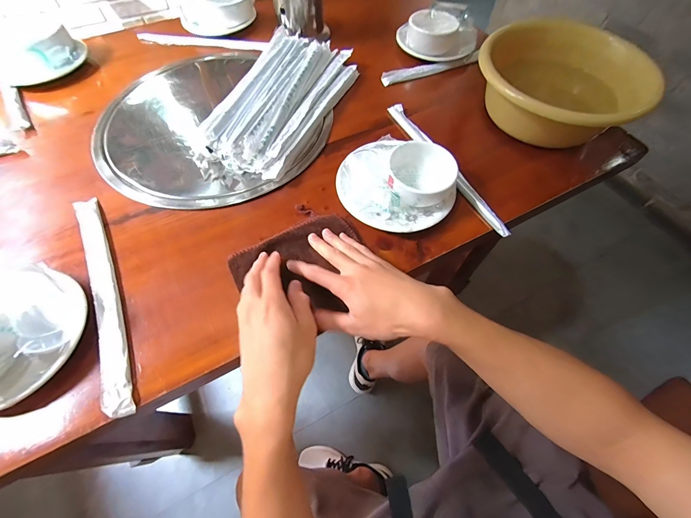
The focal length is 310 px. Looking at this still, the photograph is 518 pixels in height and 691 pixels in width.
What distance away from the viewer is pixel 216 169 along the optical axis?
19.24 inches

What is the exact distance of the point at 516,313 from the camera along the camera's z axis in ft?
4.163

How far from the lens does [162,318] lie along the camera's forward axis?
0.356m

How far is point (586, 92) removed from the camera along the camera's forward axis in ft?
1.757

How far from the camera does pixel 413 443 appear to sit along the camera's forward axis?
0.891 m

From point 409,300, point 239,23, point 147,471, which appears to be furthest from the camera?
point 147,471

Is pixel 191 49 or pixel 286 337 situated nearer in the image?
pixel 286 337

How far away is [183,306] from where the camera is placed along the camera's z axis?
0.363m

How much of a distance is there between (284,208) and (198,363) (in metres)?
0.222

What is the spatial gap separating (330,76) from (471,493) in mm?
696

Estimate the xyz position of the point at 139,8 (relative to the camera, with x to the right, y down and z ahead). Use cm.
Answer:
(-82.0, -99.7, 122.0)

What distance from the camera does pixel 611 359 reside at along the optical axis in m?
1.174

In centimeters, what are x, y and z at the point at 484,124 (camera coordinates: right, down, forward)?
(23.9, -23.1, 52.8)

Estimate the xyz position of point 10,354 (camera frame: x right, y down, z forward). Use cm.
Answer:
(-32.8, 9.4, 30.0)

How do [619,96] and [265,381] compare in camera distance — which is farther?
[619,96]

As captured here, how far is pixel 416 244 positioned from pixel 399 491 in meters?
0.364

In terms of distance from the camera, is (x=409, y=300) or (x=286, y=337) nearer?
(x=286, y=337)

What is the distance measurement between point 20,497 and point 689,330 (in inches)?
83.15

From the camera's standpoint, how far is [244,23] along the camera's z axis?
65.0 centimetres

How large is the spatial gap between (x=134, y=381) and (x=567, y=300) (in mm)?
1422

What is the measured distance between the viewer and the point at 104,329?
0.344 meters

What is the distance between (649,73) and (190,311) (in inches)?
28.44

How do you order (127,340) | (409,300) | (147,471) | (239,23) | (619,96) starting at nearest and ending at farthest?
(409,300) < (127,340) < (619,96) < (239,23) < (147,471)
